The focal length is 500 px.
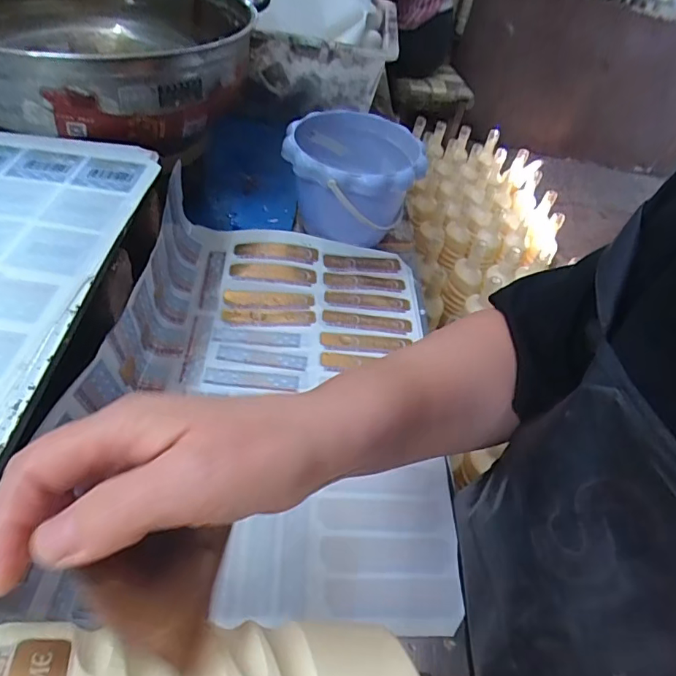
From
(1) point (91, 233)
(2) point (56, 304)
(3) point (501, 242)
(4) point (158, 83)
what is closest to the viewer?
(2) point (56, 304)

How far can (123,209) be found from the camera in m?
0.370

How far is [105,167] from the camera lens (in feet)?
1.316

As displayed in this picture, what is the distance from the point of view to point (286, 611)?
322 mm

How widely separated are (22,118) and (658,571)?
51.5 centimetres

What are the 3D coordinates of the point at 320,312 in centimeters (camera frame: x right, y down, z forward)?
(-1.8, -2.7, 51.3)

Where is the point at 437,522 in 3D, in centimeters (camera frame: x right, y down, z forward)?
(7.5, 13.9, 37.6)

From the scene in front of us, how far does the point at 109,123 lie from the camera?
1.386 ft

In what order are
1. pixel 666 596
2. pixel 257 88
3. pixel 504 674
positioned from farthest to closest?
pixel 257 88, pixel 504 674, pixel 666 596

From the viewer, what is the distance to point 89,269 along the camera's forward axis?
0.326 m

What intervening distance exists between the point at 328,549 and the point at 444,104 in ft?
6.314

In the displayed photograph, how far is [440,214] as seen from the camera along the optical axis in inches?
51.28

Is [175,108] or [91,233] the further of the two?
[175,108]

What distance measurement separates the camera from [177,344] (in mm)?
458

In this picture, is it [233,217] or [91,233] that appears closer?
[91,233]

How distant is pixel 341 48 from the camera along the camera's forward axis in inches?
24.75

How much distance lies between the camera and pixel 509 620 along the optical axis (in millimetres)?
236

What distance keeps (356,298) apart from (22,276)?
1.016ft

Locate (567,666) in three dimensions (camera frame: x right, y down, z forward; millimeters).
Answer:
(95, 136, 206)

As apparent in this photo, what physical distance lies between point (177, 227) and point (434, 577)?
0.400 metres

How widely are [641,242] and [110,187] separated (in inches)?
14.17

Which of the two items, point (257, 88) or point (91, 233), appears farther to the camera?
point (257, 88)

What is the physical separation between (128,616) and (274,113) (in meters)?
0.714
